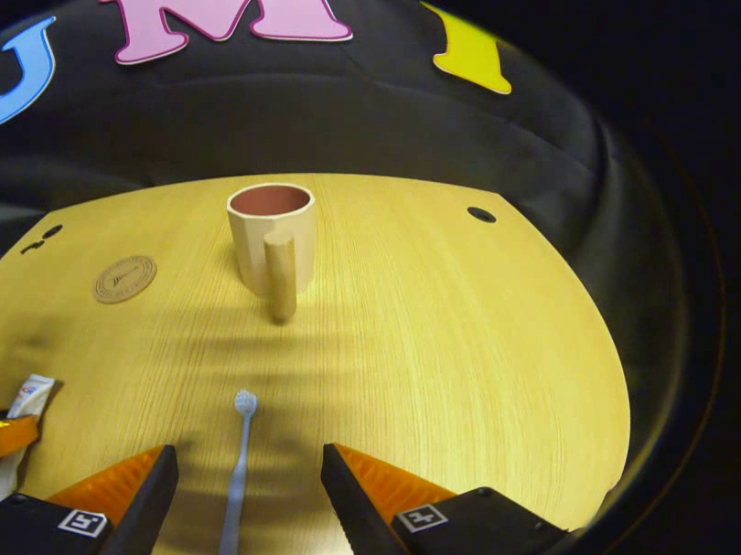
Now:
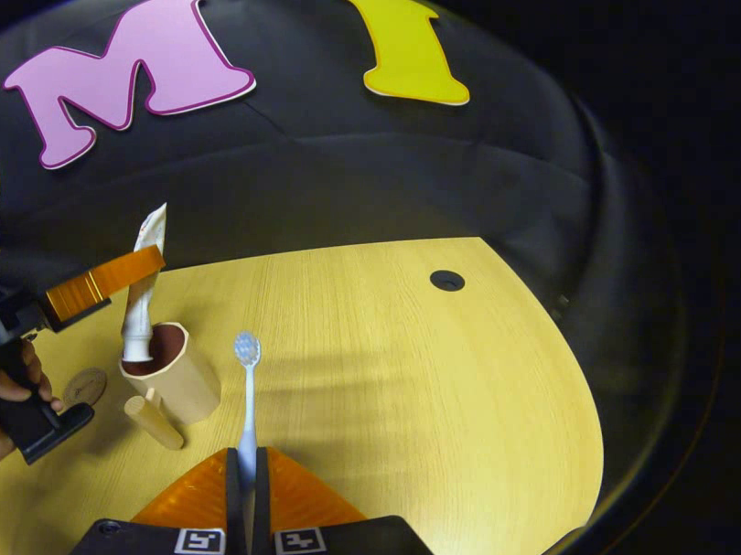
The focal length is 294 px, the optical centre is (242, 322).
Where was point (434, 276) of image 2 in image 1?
[470, 210]
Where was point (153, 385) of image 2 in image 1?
[284, 226]
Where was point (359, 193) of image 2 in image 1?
[413, 135]
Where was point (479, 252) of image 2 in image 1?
[502, 204]
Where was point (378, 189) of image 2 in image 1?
[428, 136]
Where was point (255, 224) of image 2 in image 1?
[317, 143]
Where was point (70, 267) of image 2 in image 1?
[101, 172]
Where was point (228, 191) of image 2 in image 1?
[302, 109]
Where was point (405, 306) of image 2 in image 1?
[454, 225]
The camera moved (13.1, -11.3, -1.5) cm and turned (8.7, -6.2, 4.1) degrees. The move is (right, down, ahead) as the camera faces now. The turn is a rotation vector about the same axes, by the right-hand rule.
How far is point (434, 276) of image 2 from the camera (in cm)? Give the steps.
In image 1: (470, 210)
Lens distortion: too large to triangulate
Depth by eye ~ 35.0 cm
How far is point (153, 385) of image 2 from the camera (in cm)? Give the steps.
In image 1: (284, 226)
Lens distortion: too large to triangulate
Depth by eye ~ 24.6 cm
